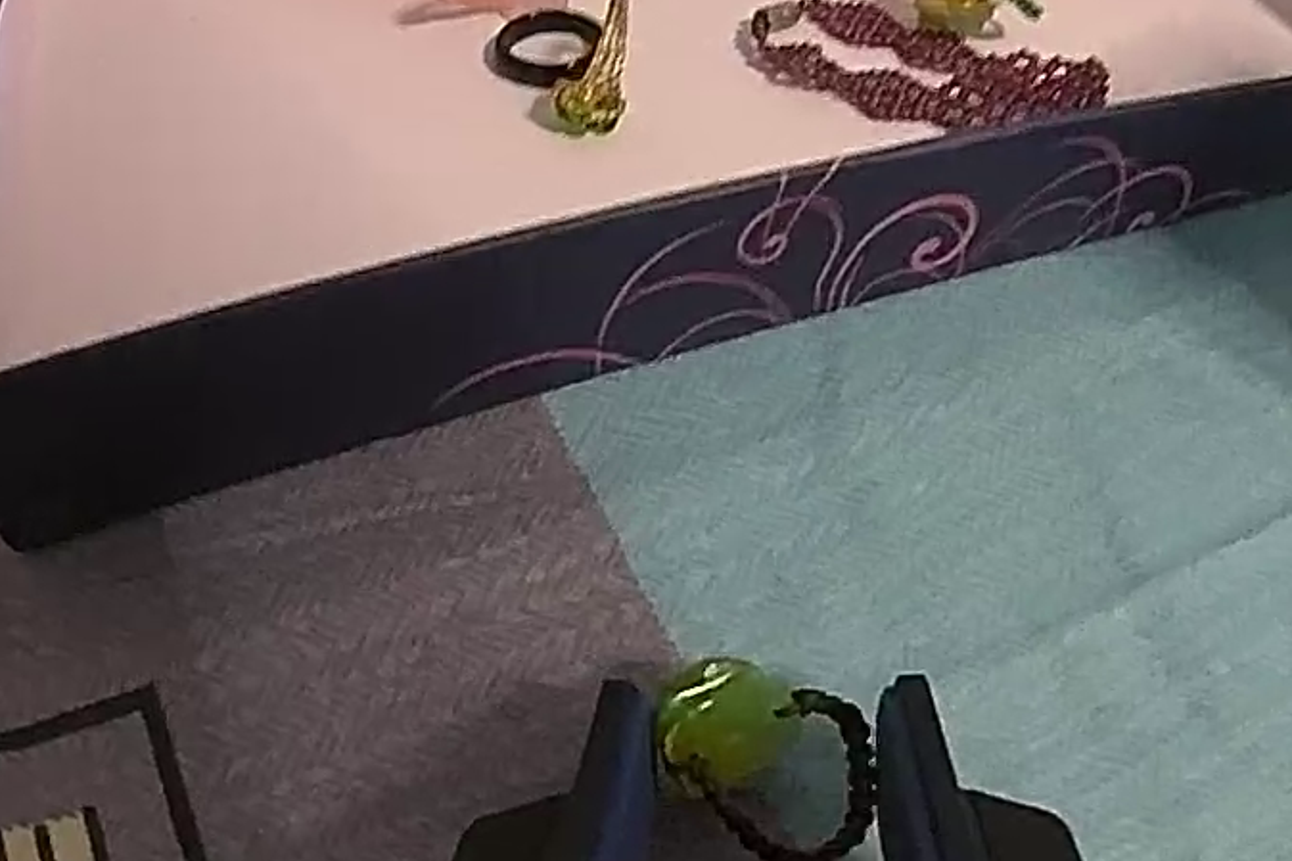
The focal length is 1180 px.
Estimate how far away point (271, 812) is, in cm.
12.1
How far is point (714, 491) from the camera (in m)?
0.157
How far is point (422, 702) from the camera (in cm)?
13.3
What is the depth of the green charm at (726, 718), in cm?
12.5
